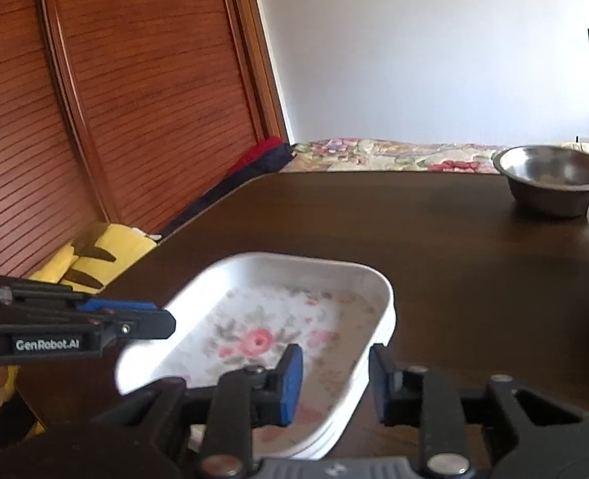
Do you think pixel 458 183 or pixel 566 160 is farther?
pixel 458 183

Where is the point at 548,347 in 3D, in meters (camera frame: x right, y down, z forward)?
(0.146, 0.062, 0.183)

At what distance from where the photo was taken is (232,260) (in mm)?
277

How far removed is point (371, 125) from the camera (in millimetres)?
2167

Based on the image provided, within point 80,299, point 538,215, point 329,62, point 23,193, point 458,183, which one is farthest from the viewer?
point 329,62

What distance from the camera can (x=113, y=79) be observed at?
0.860 m

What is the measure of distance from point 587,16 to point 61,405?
2.217 meters

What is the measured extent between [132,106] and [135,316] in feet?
2.912

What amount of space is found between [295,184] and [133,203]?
0.614 meters

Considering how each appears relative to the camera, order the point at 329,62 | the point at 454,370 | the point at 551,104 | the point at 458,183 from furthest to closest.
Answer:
the point at 329,62
the point at 551,104
the point at 458,183
the point at 454,370

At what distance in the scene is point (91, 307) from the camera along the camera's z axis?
0.207 m

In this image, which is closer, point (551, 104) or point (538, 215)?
point (538, 215)

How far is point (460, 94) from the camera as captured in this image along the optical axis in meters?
1.810

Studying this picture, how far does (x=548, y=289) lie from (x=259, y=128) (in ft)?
4.185

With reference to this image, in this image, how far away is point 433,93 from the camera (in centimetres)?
188.5

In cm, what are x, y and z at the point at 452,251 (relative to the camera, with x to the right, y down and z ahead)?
(12.8, 0.9, 29.4)

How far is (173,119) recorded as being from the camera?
3.442 feet

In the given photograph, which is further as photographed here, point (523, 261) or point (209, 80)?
point (209, 80)

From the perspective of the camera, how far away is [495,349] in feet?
0.640

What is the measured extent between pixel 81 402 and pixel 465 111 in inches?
82.00

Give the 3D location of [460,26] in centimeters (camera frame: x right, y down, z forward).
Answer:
(80.1, -111.1, 161.9)

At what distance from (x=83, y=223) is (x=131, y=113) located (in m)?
0.310

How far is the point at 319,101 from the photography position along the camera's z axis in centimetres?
224.9
